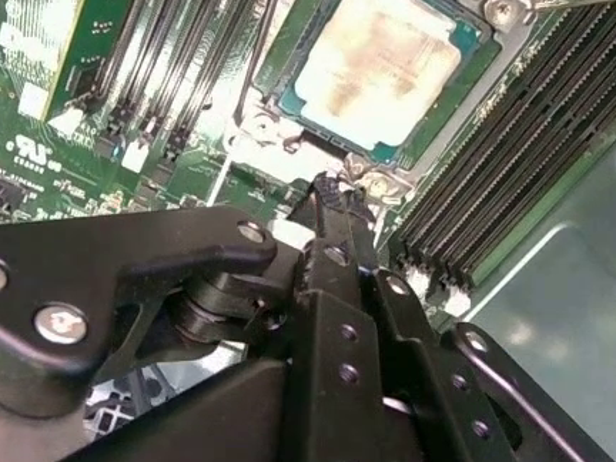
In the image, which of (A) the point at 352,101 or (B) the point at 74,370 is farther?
(A) the point at 352,101

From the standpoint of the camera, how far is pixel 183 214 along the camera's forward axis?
10.8 cm

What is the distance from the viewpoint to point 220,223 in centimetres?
11.1

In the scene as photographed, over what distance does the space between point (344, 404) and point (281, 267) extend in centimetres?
5.0

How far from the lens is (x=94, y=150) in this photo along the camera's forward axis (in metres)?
0.187

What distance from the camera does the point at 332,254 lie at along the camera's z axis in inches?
5.07

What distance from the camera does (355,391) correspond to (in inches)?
3.12

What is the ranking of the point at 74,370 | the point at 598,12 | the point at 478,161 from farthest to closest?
the point at 478,161 → the point at 598,12 → the point at 74,370

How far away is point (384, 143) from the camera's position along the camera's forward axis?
0.645ft

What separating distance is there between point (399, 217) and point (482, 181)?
0.033 meters

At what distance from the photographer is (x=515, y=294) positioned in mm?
223

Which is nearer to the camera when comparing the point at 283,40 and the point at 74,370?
the point at 74,370

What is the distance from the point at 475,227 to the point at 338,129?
69 mm

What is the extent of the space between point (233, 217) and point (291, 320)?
0.091 feet

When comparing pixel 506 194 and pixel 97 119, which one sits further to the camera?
pixel 506 194

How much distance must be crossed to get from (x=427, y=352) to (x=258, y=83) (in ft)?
0.399

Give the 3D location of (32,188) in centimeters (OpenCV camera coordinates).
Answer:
(-10.6, -1.6, 21.5)

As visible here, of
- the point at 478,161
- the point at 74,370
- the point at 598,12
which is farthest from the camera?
the point at 478,161

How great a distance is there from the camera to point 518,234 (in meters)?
0.224

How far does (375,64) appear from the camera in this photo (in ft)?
0.598

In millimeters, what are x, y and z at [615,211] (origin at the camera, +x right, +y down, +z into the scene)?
(105, -7, 195)

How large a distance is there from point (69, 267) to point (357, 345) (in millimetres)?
45

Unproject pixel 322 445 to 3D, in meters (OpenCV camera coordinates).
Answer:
(0.002, 0.025, 0.066)
